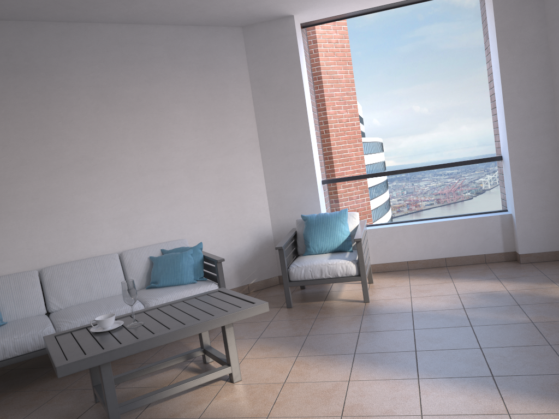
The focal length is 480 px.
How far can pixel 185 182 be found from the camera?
497 centimetres

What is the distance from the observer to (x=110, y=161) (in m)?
4.59

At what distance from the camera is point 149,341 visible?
2706mm

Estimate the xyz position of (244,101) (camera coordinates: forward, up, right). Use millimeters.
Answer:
(5325, 1186, -381)

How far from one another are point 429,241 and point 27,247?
3970 mm

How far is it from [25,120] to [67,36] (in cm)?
87

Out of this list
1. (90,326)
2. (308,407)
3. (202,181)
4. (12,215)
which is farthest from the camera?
(202,181)

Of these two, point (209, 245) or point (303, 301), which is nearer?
point (303, 301)

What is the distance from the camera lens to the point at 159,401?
2.98 metres

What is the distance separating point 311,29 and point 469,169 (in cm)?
383

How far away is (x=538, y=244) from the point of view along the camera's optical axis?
4857 millimetres

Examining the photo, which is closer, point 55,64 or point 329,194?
point 55,64

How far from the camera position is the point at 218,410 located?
275cm

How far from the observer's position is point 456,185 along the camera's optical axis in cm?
530

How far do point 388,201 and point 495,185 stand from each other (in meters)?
1.14

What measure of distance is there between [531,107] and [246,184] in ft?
9.78

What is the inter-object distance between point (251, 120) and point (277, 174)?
664 millimetres

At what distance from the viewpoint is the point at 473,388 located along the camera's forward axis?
2.58 meters

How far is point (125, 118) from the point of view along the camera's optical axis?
4.67 metres

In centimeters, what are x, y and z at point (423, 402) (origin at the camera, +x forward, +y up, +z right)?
(252, -100, 75)

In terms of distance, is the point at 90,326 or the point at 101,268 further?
the point at 101,268

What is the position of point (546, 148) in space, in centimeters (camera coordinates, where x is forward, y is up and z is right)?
(474, 60, 261)

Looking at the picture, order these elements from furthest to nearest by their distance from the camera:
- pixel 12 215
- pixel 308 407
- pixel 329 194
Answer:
pixel 329 194
pixel 12 215
pixel 308 407
